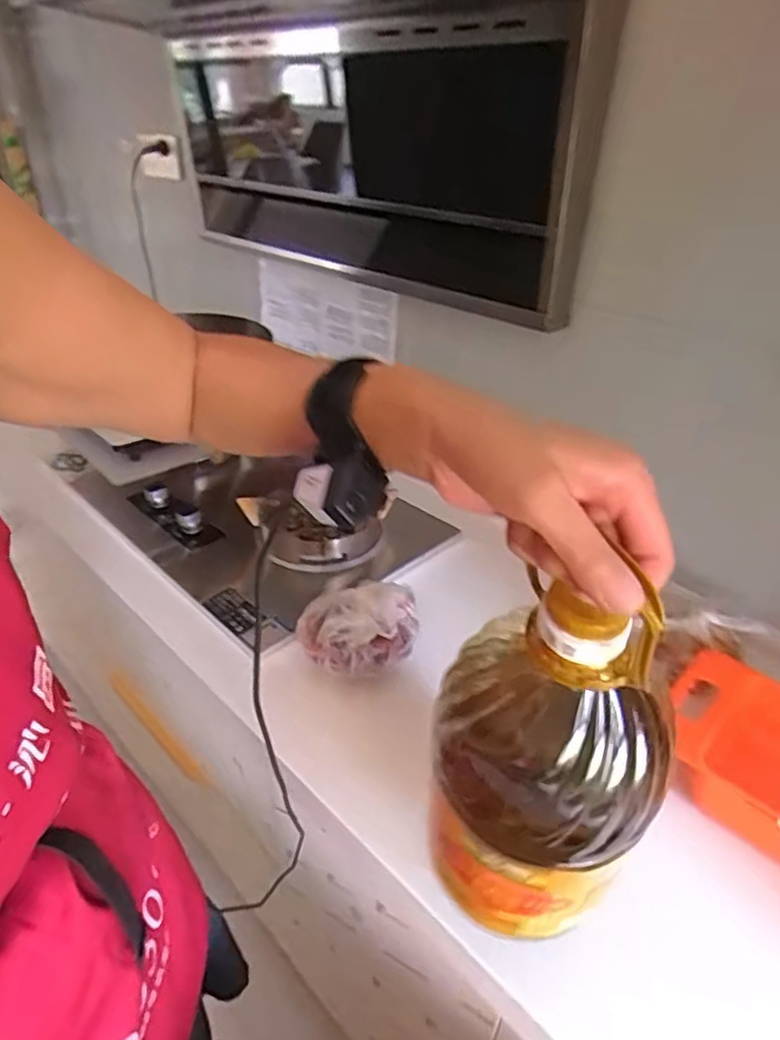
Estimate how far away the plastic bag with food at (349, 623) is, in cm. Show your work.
Opposite edges: (296, 628), (418, 628)
True span ≈ 15.7 cm
Span in pixels = 418 − 296 = 122 px
Focal length ≈ 620 px
Depth = focal length × true span ÷ span in pixels = 620 × 15.7 ÷ 122 = 79.8 cm
